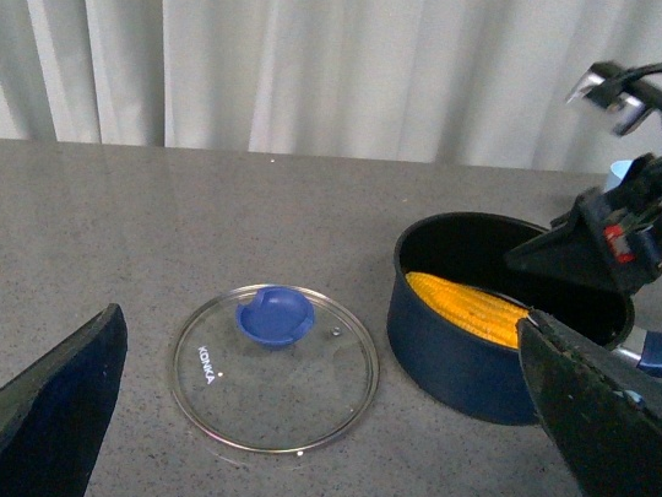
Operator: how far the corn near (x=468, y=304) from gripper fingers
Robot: 0.326m
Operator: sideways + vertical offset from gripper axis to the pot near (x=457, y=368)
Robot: 0.122m right; 0.191m down
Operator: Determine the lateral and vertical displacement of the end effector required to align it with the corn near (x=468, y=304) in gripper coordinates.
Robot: 0.148m right; 0.182m down
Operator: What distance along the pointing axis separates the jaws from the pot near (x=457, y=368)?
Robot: 0.168m
